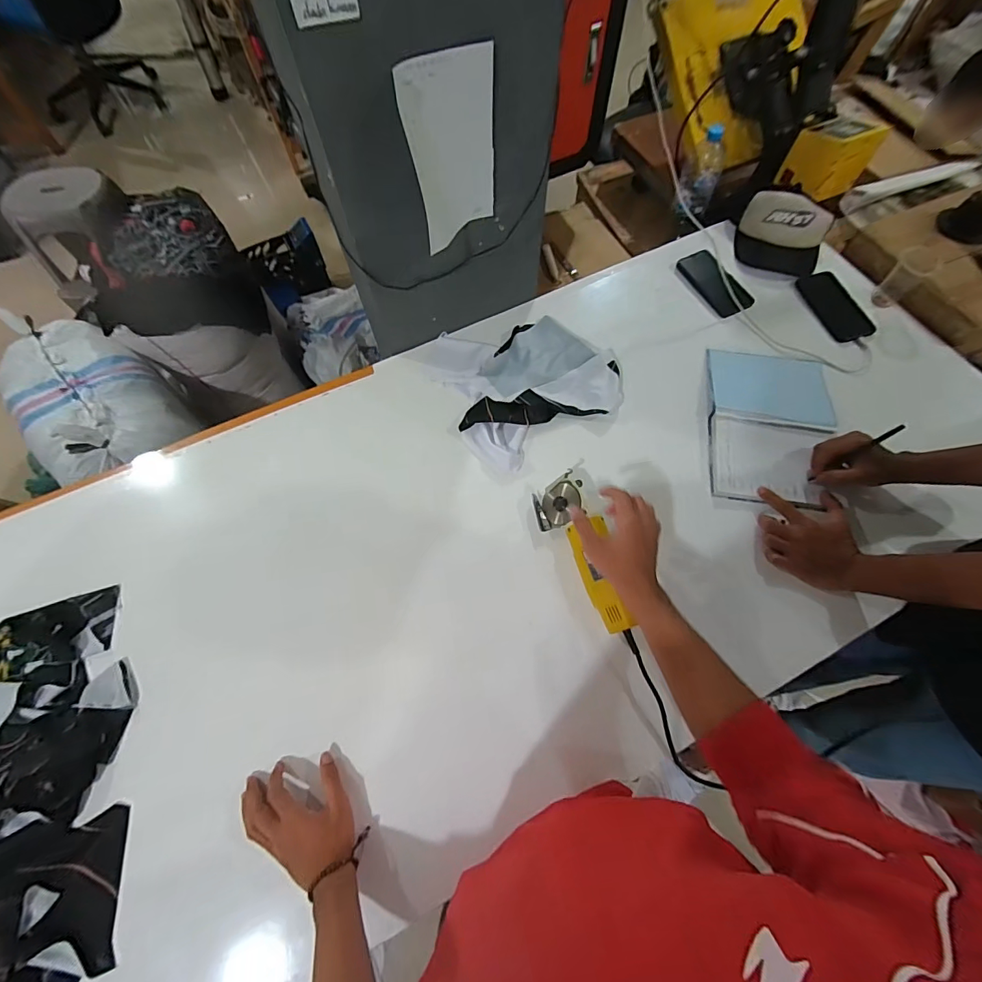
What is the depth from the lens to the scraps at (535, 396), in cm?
80.5
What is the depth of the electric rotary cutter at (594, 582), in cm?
64.8
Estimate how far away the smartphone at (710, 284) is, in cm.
89.9
